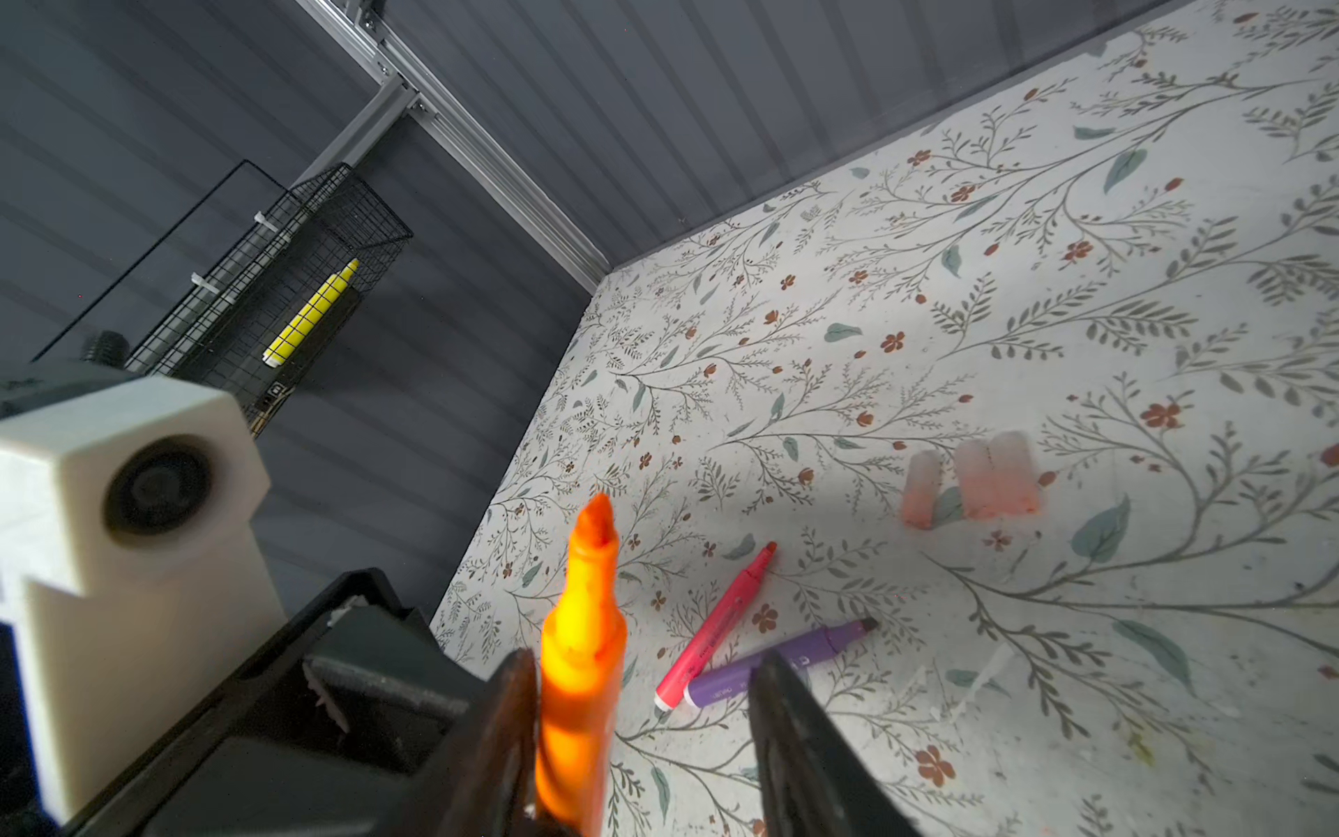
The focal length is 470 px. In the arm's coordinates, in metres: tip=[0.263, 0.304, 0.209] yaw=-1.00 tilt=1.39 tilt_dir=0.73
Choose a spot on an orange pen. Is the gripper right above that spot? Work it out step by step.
Orange pen: at (583, 643)
Going straight down, the gripper lands at: (640, 676)
Error right in the image ≈ 0.008 m (measured in the arm's xy plane; from this camera angle, the point appears left of the landing spot)
Error up in the image ≈ -0.004 m
Image right, in the arm's axes = (cos(yaw), sin(yaw)) = (cos(-1.00), sin(-1.00)) = (0.540, -0.841)
Image up, in the arm's axes = (-sin(yaw), cos(yaw)) = (0.841, 0.540)
Move = error right · image right + error up · image up = 0.008 · (0.540, -0.841) + (-0.004) · (0.841, 0.540) = (0.001, -0.009) m
Goal = tip + move = (0.263, 0.304) + (0.001, -0.009) = (0.264, 0.295) m
Length of the move = √(0.001² + (-0.009)²) = 0.009 m
Lined up (within 0.02 m)? 0.009 < 0.02, so yes
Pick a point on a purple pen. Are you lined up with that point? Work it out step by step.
Purple pen: at (816, 646)
Going straight down, the gripper lands at: (640, 676)
Error right in the image ≈ -0.031 m (measured in the arm's xy plane; from this camera angle, the point appears right of the landing spot)
Error up in the image ≈ 0.074 m
Image right, in the arm's axes = (cos(yaw), sin(yaw)) = (cos(-1.00), sin(-1.00)) = (0.540, -0.841)
Image up, in the arm's axes = (-sin(yaw), cos(yaw)) = (0.841, 0.540)
Move = error right · image right + error up · image up = -0.031 · (0.540, -0.841) + 0.074 · (0.841, 0.540) = (0.045, 0.066) m
Goal = tip + move = (0.263, 0.304) + (0.045, 0.066) = (0.308, 0.370) m
Length of the move = √(0.045² + 0.066²) = 0.080 m
Lined up (within 0.02 m)? 0.080 ≥ 0.02, so no
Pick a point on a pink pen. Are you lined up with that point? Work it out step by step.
Pink pen: at (746, 585)
Going straight down, the gripper lands at: (640, 676)
Error right in the image ≈ -0.065 m (measured in the arm's xy plane; from this camera angle, the point appears right of the landing spot)
Error up in the image ≈ 0.120 m
Image right, in the arm's axes = (cos(yaw), sin(yaw)) = (cos(-1.00), sin(-1.00)) = (0.540, -0.841)
Image up, in the arm's axes = (-sin(yaw), cos(yaw)) = (0.841, 0.540)
Move = error right · image right + error up · image up = -0.065 · (0.540, -0.841) + 0.120 · (0.841, 0.540) = (0.066, 0.119) m
Goal = tip + move = (0.263, 0.304) + (0.066, 0.119) = (0.329, 0.423) m
Length of the move = √(0.066² + 0.119²) = 0.136 m
Lined up (within 0.02 m)? 0.136 ≥ 0.02, so no
